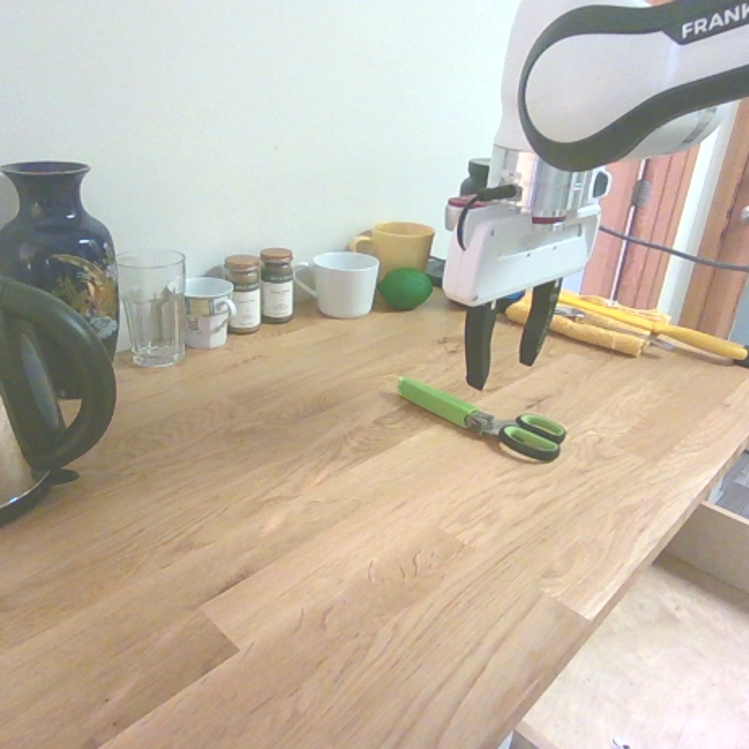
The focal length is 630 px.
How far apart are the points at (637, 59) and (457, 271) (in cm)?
21.1
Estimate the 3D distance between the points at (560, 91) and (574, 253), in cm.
25.5
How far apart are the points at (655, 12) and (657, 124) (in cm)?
6.1
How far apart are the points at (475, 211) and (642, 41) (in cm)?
17.7
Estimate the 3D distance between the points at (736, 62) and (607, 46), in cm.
7.2
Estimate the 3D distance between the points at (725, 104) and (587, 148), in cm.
13.5
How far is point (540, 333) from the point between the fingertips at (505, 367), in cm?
5.2
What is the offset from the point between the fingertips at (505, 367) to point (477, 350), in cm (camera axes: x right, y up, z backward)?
-3.9, 1.6, 4.7
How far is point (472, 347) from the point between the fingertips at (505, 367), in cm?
6.4
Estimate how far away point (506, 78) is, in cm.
52.5
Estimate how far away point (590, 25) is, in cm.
38.4
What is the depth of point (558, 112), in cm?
40.3
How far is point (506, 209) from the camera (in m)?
0.537
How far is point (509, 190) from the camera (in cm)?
53.8
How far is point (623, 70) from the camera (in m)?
0.374
